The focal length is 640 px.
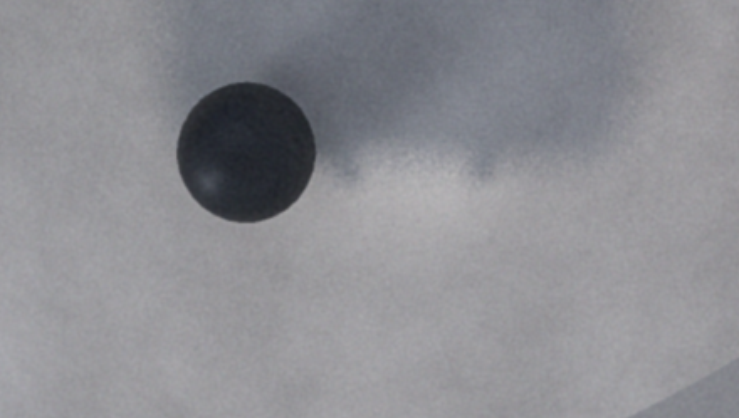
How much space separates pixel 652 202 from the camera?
195 millimetres

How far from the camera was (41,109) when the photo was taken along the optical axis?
7.87 inches

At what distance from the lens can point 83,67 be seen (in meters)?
0.194

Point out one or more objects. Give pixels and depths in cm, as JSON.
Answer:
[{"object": "ball", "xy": [246, 151], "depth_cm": 15.9}]

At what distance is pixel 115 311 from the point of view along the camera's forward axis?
22.3 cm

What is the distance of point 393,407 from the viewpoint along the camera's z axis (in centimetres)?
22.7

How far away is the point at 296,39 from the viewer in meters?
0.187

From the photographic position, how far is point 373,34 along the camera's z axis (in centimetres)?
18.5

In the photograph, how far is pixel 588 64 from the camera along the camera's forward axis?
0.182 metres
